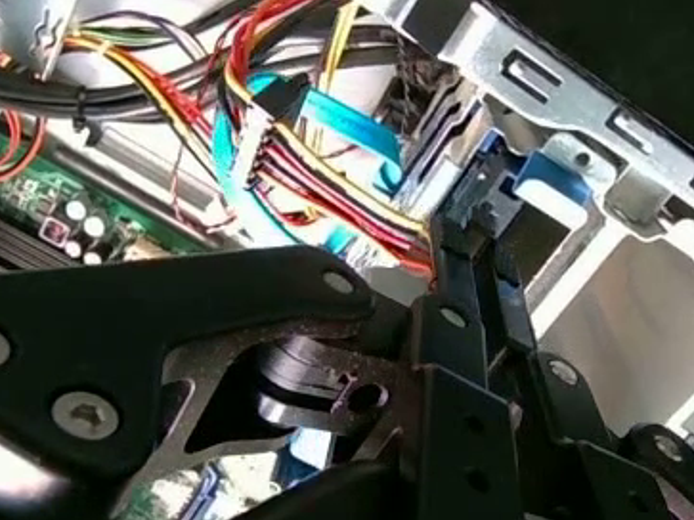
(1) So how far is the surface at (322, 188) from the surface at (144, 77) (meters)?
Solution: 0.111 m
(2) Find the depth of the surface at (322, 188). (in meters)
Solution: 0.168 m
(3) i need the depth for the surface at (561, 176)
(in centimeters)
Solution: 16.2 cm
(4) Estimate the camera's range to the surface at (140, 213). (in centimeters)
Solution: 33.5 cm
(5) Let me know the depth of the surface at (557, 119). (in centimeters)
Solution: 14.9 cm
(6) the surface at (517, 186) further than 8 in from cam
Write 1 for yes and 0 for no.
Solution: 0
